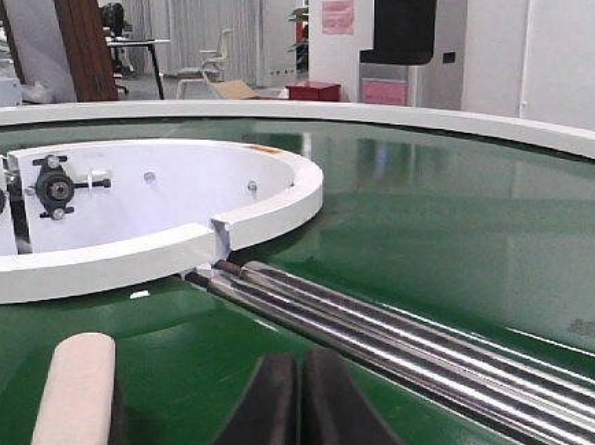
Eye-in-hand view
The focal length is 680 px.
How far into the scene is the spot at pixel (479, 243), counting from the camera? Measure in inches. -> about 30.0in
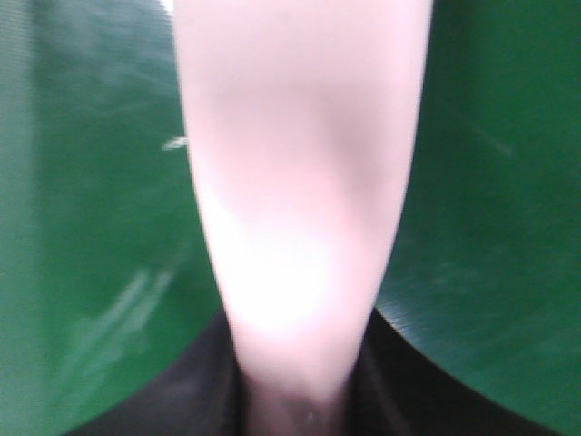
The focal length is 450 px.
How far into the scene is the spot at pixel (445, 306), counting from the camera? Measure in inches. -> about 6.5in
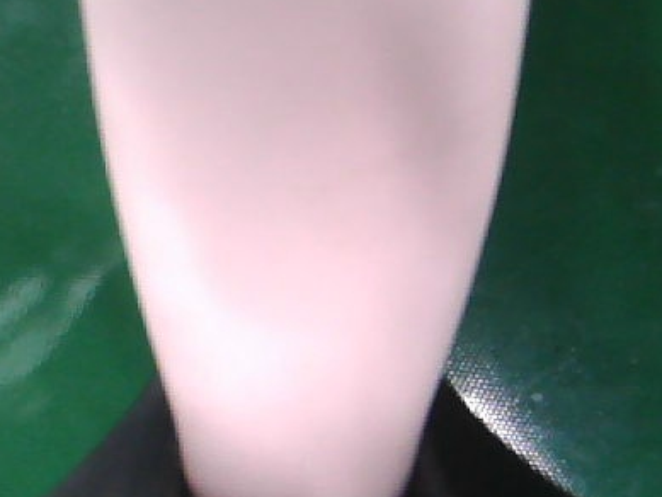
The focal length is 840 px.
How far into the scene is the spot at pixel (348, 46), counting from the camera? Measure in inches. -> about 3.0in
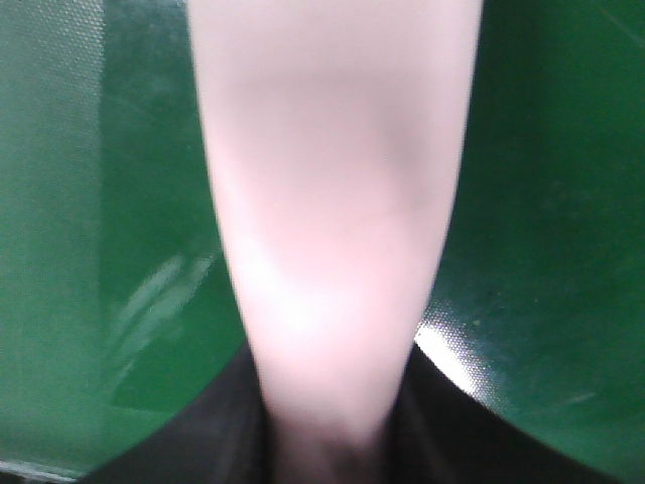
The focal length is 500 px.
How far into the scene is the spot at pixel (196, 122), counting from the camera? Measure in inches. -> about 5.9in
